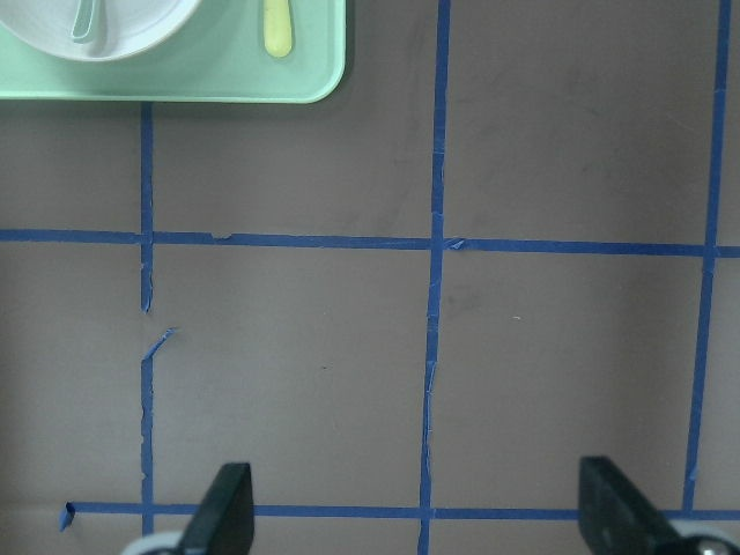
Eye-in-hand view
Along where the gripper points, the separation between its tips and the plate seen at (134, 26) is 29.6 cm.
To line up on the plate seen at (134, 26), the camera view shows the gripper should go up.
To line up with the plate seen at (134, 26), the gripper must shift left.
